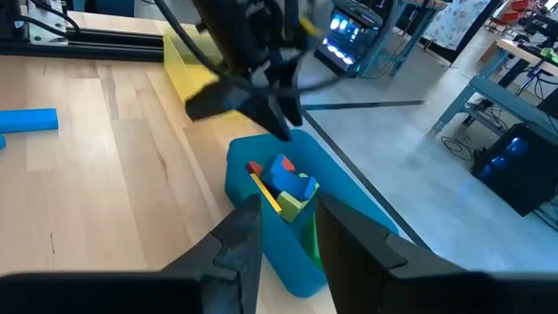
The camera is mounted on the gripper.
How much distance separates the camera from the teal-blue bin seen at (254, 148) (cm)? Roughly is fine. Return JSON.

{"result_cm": 39}

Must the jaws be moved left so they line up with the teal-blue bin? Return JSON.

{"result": true}

